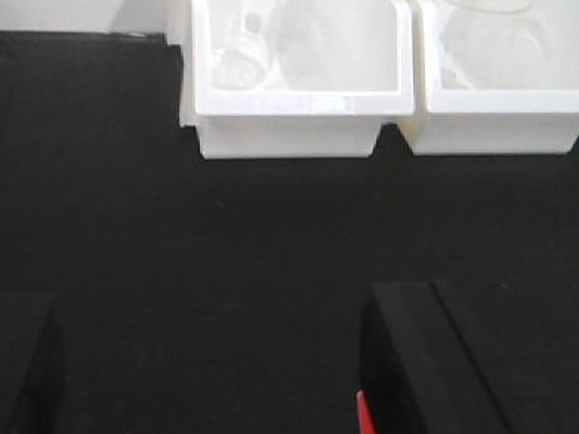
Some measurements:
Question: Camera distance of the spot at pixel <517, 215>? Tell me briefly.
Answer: The spot at pixel <517, 215> sits about 52.6 centimeters away.

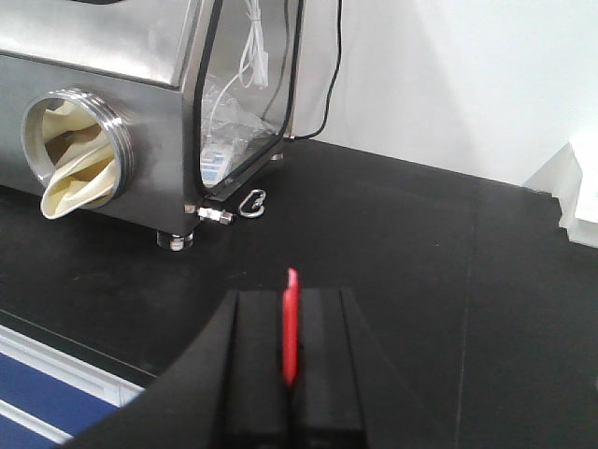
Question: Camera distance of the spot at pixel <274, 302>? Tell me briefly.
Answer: The spot at pixel <274, 302> sits about 10.6 centimeters away.

